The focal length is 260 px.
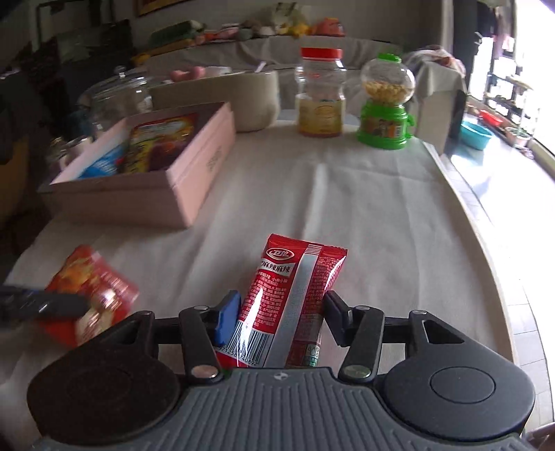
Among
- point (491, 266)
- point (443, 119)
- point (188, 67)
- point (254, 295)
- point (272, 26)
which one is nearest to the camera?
point (254, 295)

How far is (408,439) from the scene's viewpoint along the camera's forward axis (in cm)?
3.4

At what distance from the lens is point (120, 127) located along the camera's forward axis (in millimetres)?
342

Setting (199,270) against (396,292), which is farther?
(199,270)

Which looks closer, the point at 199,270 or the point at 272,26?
the point at 199,270

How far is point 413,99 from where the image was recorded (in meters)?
1.17

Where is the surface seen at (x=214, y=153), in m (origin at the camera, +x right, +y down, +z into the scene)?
(-0.080, -0.097, 0.292)

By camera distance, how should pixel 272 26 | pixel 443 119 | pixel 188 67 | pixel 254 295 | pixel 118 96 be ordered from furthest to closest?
pixel 188 67 > pixel 272 26 > pixel 443 119 > pixel 118 96 > pixel 254 295

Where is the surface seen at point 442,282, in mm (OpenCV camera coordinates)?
(132, 39, 180)

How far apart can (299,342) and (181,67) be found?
2.39m

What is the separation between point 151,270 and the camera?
20.6 centimetres

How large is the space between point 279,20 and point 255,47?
0.979 feet

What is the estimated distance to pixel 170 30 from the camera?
5.041 ft

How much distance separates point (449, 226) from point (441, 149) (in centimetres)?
153.8

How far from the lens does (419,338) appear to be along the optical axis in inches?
2.73

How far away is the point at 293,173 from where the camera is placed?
304 mm

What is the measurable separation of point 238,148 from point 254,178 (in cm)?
9.4

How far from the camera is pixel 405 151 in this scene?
34.9cm

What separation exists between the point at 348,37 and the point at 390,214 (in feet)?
6.50

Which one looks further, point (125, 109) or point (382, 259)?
point (125, 109)

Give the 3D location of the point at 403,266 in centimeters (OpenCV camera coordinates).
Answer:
(10.1, 2.6, 19.6)

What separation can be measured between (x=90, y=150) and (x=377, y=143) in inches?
16.80

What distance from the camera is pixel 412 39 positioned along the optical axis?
4.702ft
